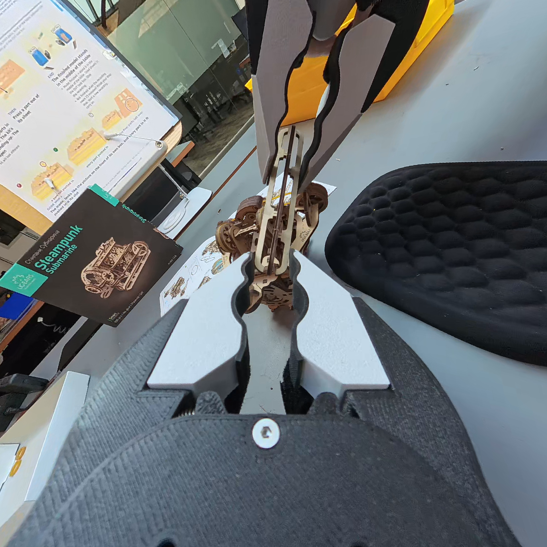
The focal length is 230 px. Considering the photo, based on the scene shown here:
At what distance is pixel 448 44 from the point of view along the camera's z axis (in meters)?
0.311

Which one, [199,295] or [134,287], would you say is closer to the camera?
[199,295]

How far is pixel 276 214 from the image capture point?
15.6cm

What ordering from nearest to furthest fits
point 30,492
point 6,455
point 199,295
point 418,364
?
1. point 418,364
2. point 199,295
3. point 30,492
4. point 6,455

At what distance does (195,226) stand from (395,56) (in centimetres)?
43.1

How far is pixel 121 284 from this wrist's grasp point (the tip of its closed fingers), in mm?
375

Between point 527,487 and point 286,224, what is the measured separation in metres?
0.169

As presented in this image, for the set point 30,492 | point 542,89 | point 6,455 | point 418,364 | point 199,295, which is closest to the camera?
point 418,364

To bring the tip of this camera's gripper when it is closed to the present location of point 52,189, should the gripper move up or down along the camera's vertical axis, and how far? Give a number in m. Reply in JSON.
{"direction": "up", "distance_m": 0.133}

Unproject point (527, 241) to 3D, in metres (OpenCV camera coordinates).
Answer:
(0.141, -0.018, 0.127)

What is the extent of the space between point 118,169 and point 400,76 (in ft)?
1.592

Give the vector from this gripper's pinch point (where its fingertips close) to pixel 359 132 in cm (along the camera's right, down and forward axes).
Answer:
(11.9, -18.1, 16.6)

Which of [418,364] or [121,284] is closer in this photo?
[418,364]

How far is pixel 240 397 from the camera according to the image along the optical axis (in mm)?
197

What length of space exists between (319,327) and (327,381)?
0.065 ft

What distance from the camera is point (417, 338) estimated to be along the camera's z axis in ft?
0.481

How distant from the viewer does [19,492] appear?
12.41 inches

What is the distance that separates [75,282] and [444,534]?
19.05 inches

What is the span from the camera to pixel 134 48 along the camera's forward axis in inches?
126.94

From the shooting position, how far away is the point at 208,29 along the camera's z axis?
3468 millimetres

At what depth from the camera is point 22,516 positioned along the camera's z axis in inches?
9.71

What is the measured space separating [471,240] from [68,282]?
1.658ft

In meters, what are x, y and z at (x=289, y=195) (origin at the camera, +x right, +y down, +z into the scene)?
(0.023, -0.114, 0.333)

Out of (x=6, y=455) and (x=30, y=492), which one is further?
(x=6, y=455)

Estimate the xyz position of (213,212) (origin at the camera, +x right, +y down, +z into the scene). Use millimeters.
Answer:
(-123, -124, 468)

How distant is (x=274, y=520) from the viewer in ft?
0.129

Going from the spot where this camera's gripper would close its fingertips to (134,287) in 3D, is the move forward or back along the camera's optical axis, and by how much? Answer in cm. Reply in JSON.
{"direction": "forward", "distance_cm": 27.1}
